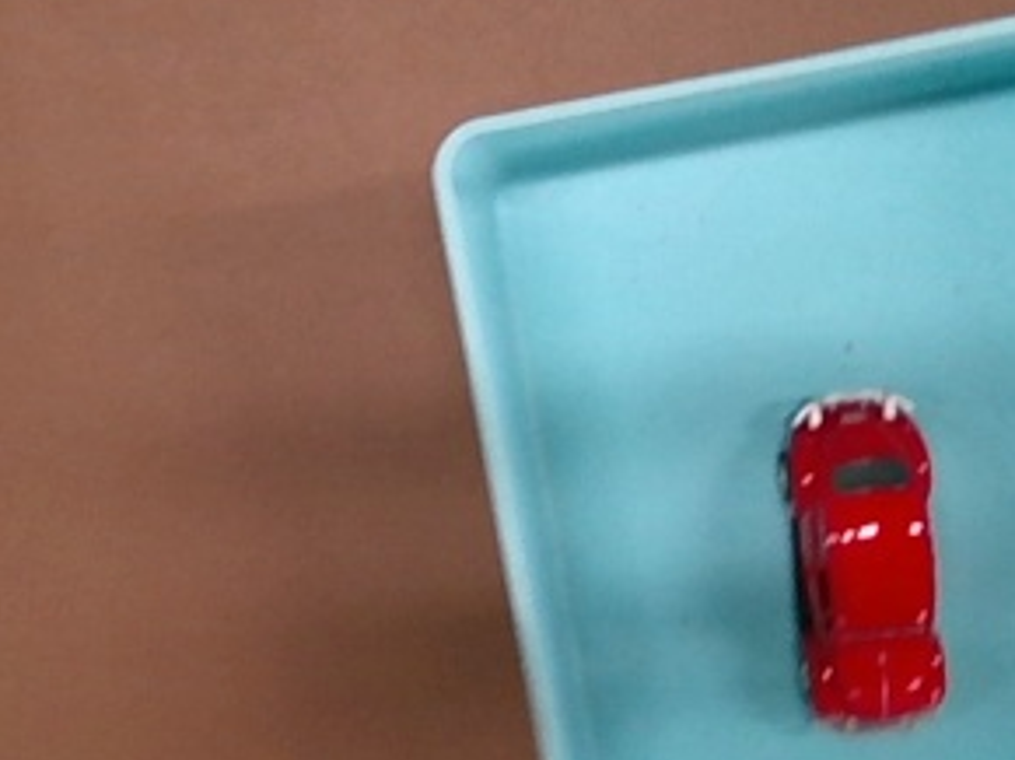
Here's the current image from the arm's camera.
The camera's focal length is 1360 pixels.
<question>Swinging the camera left or right: which one points it more away from the red beetle toy?</question>
<answer>left</answer>
<question>To look directly at the red beetle toy, should a person facing the camera head-on turn left or right?</question>
<answer>left</answer>
<question>To keep the part of the blue box located at (x=897, y=64) in view, which half of the photo should you cover, the left or right?</question>
<answer>left</answer>
